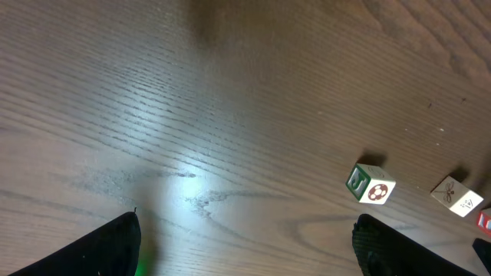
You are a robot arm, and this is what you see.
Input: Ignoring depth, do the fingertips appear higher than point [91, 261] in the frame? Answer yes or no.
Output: yes
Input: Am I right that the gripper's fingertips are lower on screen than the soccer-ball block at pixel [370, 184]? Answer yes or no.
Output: yes
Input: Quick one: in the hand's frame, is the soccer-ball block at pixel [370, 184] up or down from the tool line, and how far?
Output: down by 73 millimetres
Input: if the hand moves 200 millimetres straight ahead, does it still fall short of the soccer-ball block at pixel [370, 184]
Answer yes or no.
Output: no
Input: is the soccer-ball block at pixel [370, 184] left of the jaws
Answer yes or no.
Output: no
